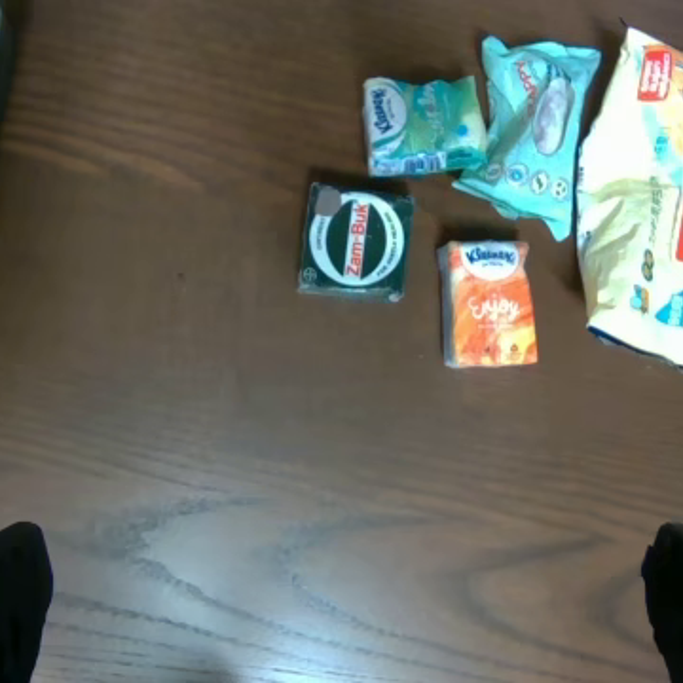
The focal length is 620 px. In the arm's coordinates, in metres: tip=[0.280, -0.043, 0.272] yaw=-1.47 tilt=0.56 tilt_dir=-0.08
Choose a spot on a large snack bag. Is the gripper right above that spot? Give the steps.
Large snack bag: at (682, 148)
Where the gripper would land: (288, 441)
Error right in the image ≈ 0.236 m
Error up in the image ≈ 0.182 m
Image right, in the arm's axes = (cos(yaw), sin(yaw)) = (cos(-1.47), sin(-1.47)) = (0.101, -0.995)
Image up, in the arm's axes = (-sin(yaw), cos(yaw)) = (0.995, 0.101)
Move = error right · image right + error up · image up = 0.236 · (0.101, -0.995) + 0.182 · (0.995, 0.101) = (0.205, -0.216) m
New position = tip + move = (0.280, -0.043) + (0.205, -0.216) = (0.485, -0.259) m
Length of the move = √(0.205² + (-0.216)²) = 0.298 m
Lined up (within 0.02 m)? 0.298 ≥ 0.02, so no
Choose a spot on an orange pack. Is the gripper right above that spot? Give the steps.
Orange pack: at (486, 293)
Where the gripper would land: (288, 441)
Error right in the image ≈ 0.110 m
Error up in the image ≈ 0.088 m
Image right, in the arm's axes = (cos(yaw), sin(yaw)) = (cos(-1.47), sin(-1.47)) = (0.101, -0.995)
Image up, in the arm's axes = (-sin(yaw), cos(yaw)) = (0.995, 0.101)
Move = error right · image right + error up · image up = 0.110 · (0.101, -0.995) + 0.088 · (0.995, 0.101) = (0.099, -0.101) m
New position = tip + move = (0.280, -0.043) + (0.099, -0.101) = (0.379, -0.144) m
Length of the move = √(0.099² + (-0.101)²) = 0.141 m
Lined up (within 0.02 m)? 0.141 ≥ 0.02, so no
